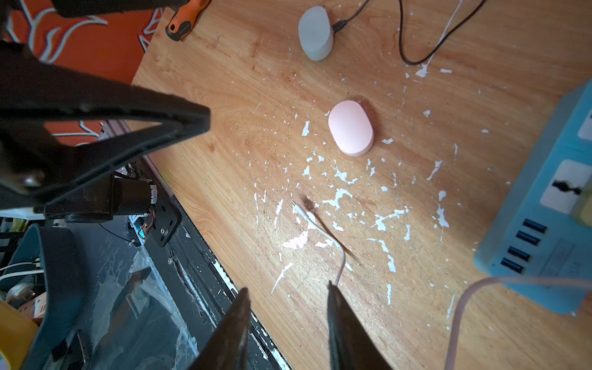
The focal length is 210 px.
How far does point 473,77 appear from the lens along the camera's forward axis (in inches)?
7.94

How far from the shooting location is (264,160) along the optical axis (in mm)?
305

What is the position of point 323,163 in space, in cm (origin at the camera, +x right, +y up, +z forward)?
(4.3, 2.0, 26.3)

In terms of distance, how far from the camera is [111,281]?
45.6cm

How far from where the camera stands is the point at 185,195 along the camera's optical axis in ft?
1.236

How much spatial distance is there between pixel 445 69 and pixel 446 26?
0.044m

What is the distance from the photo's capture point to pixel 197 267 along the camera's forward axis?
0.344 meters

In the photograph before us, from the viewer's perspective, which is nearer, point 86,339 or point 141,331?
point 141,331

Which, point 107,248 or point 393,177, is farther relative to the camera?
point 107,248

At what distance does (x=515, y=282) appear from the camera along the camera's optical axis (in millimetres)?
152

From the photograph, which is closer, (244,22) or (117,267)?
(244,22)

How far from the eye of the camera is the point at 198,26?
0.415 meters

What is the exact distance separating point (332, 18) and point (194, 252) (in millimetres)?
394

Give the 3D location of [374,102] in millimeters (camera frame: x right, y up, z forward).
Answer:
(100, 85, 242)

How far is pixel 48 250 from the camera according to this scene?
0.478 meters

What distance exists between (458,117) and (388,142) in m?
0.065

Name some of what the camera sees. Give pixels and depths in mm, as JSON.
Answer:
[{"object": "white plug", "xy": [297, 207], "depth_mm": 272}]

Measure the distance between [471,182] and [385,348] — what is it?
17.3 centimetres
